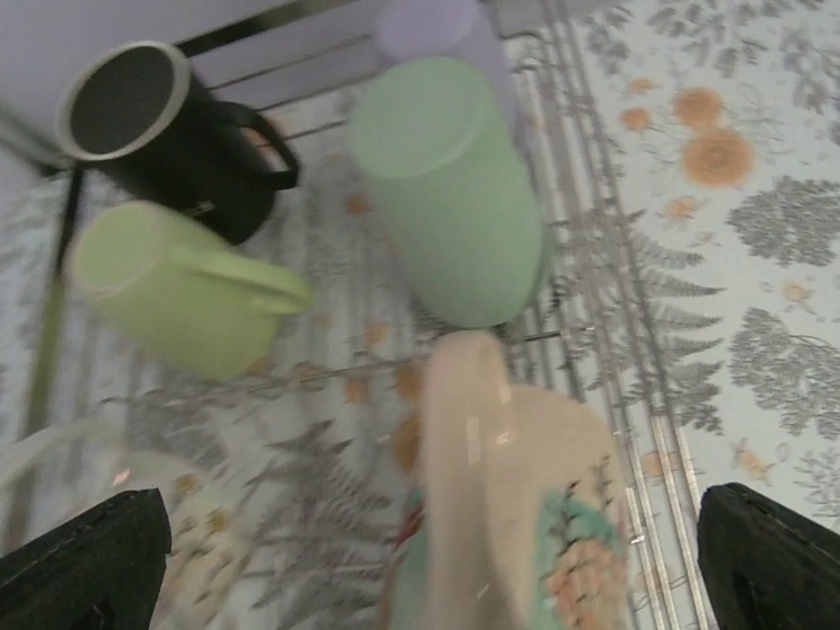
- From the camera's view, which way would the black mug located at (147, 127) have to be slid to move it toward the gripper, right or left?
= right
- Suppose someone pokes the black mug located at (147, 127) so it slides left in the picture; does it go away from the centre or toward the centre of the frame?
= away from the centre
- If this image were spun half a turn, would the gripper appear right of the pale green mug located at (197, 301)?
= no
